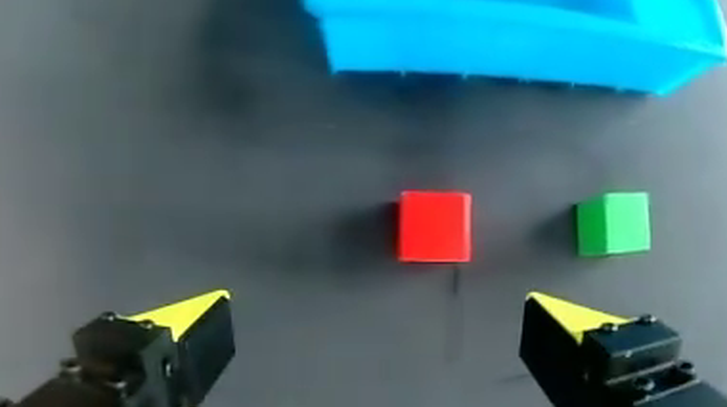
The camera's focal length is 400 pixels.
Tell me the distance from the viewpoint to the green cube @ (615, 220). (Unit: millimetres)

That's 167 millimetres.

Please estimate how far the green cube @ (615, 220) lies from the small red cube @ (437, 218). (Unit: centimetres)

That's roughly 8.9 centimetres.

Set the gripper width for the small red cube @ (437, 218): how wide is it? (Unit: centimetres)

Best guess: 3.0 centimetres.

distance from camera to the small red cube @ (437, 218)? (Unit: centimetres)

The camera is 16.9 centimetres from the small red cube @ (437, 218).

